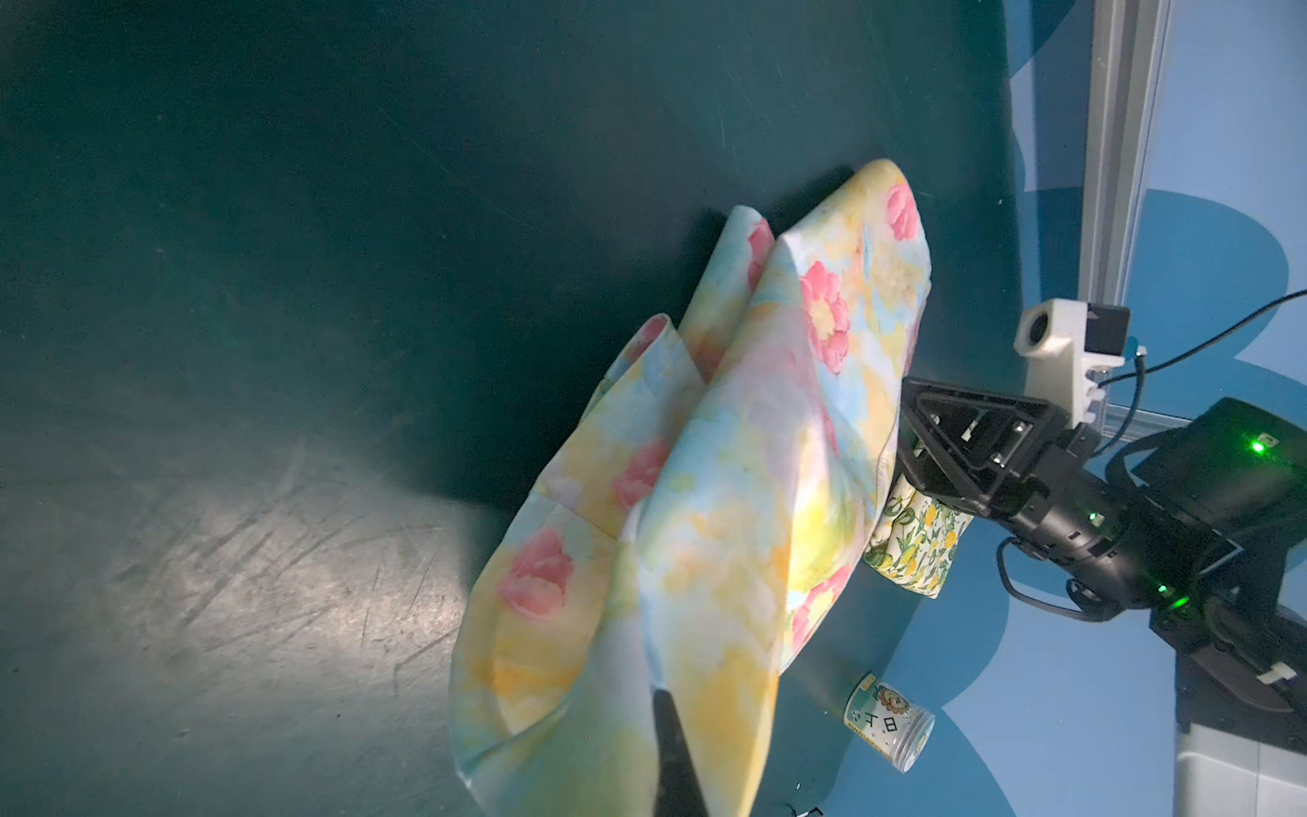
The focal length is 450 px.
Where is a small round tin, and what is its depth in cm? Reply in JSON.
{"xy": [888, 721], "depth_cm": 60.0}
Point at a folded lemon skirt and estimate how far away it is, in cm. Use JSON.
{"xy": [911, 545], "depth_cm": 47.6}
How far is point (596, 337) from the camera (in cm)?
20.6
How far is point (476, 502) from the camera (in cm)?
19.5
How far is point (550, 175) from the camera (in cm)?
17.2
